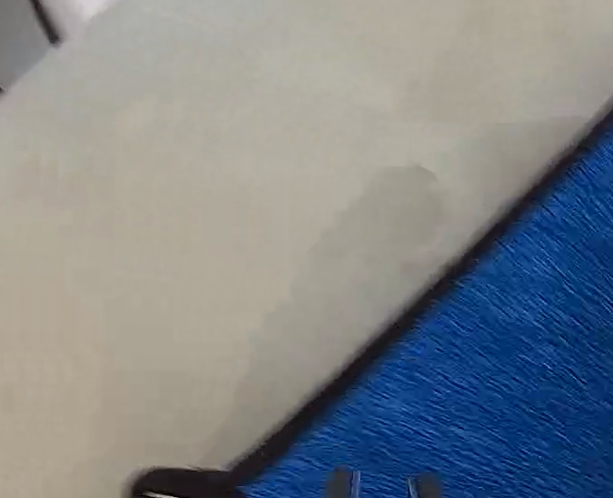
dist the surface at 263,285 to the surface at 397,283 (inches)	1.6
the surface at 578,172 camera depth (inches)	7.4
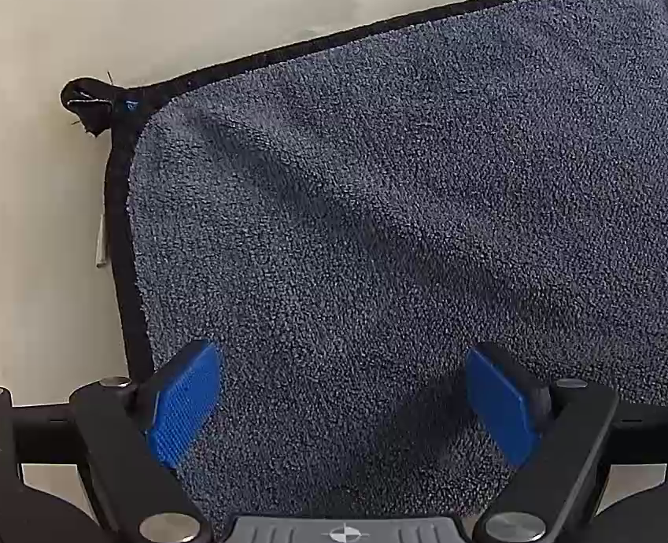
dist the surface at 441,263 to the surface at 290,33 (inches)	4.6
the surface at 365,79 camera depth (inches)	8.1
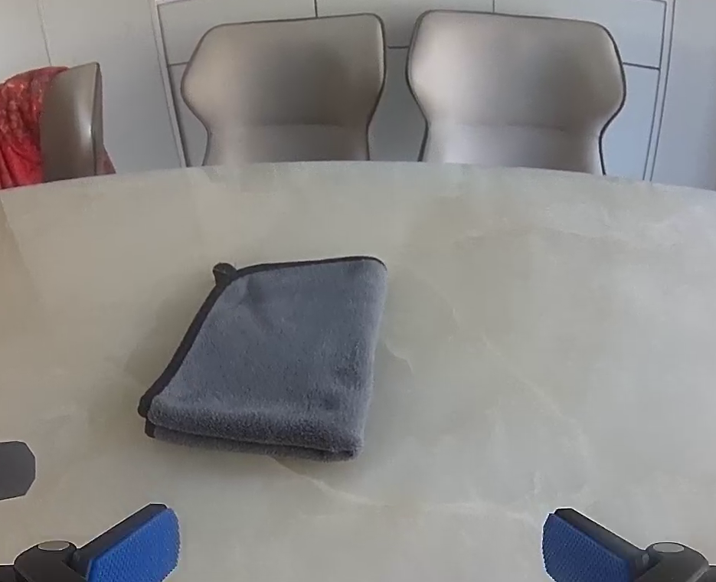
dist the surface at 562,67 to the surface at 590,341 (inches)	33.0
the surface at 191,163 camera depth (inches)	58.8
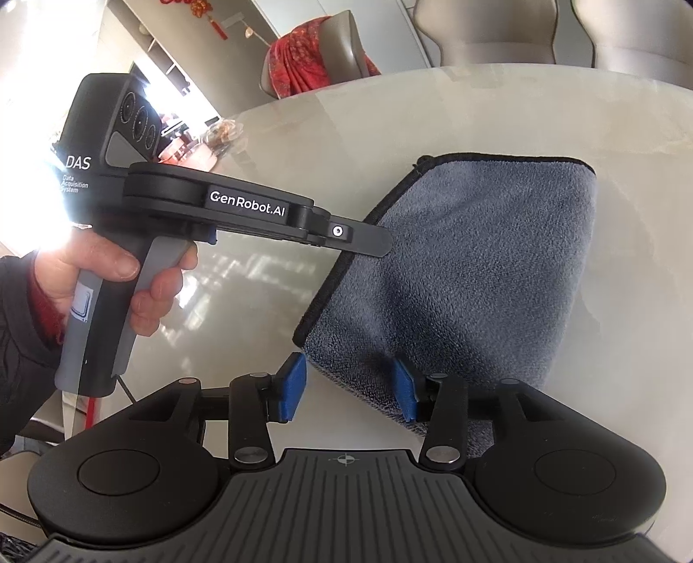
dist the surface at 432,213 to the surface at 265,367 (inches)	6.3
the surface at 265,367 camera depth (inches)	9.1
